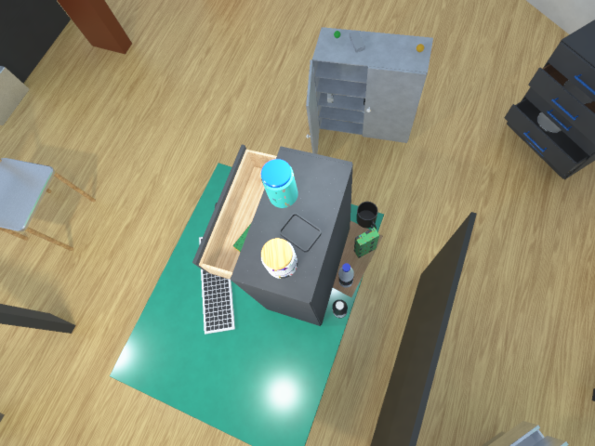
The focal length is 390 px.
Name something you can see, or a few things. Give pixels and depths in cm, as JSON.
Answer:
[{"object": "jar", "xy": [279, 258], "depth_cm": 100.2}, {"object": "bottle", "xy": [346, 275], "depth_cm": 148.4}, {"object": "mug", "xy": [366, 213], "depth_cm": 174.5}, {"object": "tray", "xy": [300, 232], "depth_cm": 112.9}]

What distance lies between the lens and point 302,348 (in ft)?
5.16

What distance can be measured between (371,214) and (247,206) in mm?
647

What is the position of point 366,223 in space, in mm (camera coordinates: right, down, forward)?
(298, 2, 1669)

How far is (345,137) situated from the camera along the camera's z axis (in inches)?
110.10

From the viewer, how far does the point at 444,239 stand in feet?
8.05

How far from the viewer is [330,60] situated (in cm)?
219.8

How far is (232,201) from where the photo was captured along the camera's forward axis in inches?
50.40

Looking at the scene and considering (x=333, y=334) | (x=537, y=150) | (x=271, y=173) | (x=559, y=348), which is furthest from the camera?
(x=537, y=150)

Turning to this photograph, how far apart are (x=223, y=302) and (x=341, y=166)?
2.712 ft

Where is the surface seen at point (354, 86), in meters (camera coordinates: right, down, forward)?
(0.361, -0.860, 2.445)

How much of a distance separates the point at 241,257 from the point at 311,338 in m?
0.63

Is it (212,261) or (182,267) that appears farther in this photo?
(182,267)

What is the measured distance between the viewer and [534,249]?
7.776ft

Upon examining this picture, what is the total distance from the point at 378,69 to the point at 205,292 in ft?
4.93

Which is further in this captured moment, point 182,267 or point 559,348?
point 559,348

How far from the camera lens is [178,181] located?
9.248 feet

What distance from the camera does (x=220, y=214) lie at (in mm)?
1224
